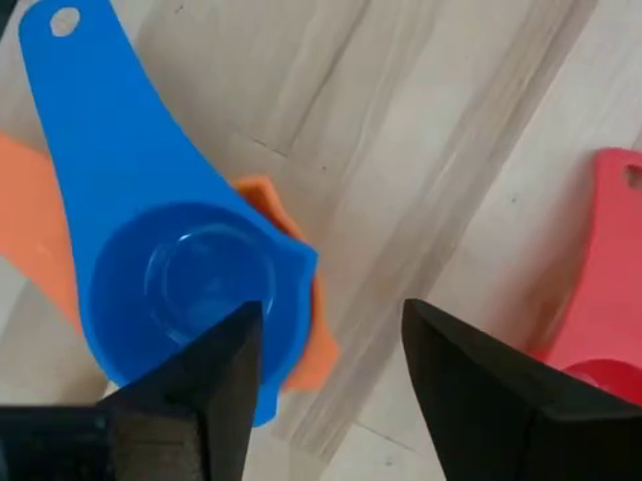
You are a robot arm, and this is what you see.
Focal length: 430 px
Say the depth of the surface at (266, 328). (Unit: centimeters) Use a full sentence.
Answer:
The camera is separated from the surface at (266, 328) by 13 cm.
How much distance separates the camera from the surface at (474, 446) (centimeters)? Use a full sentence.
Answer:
As far as I can tell, the surface at (474, 446) is 8 cm from the camera.
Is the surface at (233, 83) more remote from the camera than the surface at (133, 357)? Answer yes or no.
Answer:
yes
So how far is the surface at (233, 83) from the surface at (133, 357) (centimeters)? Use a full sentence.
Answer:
The distance from the surface at (233, 83) to the surface at (133, 357) is 10 cm.
